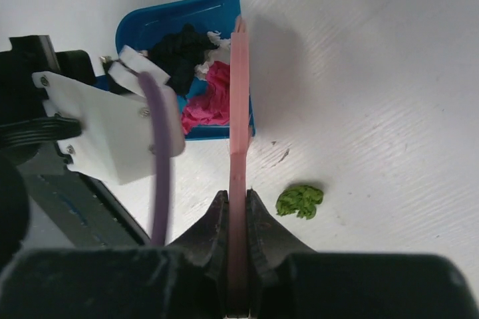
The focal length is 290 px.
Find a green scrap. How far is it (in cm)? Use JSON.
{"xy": [300, 197], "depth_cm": 27.7}
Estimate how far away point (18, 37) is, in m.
0.150
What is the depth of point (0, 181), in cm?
9.7
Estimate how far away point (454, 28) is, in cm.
19.7
